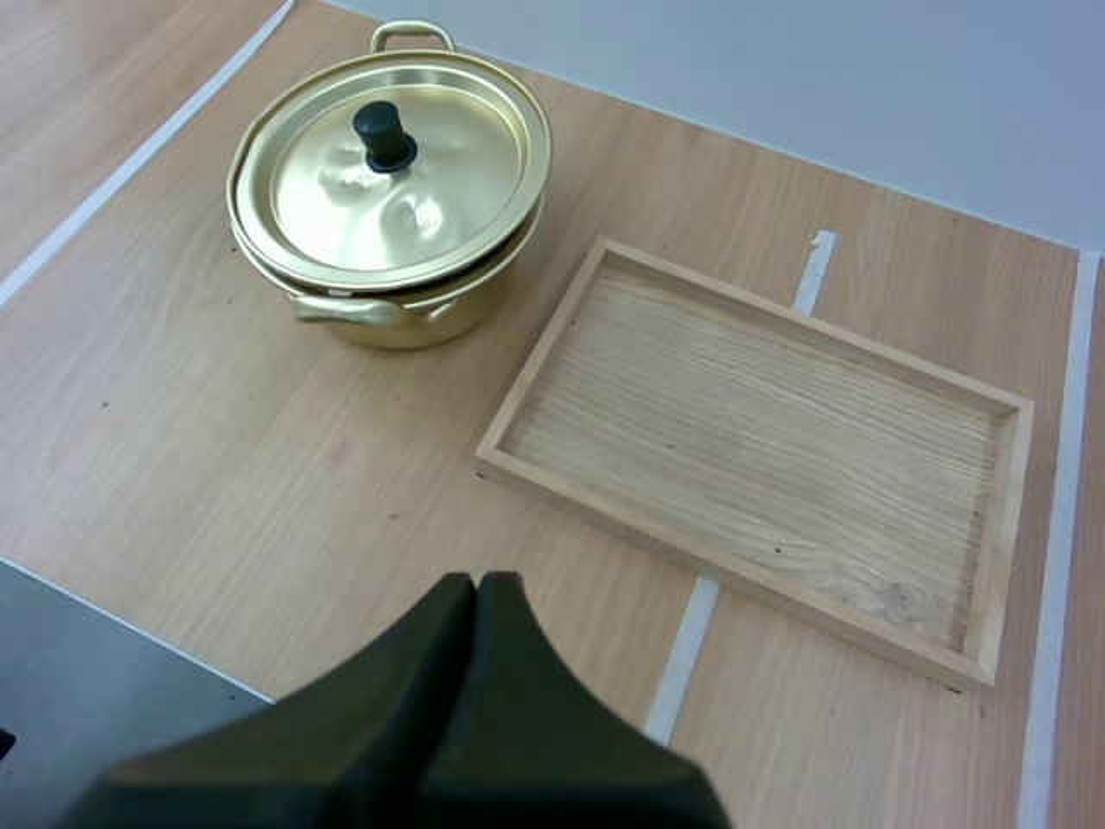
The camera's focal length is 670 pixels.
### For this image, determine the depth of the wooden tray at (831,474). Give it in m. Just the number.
0.355

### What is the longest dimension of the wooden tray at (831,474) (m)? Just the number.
0.259

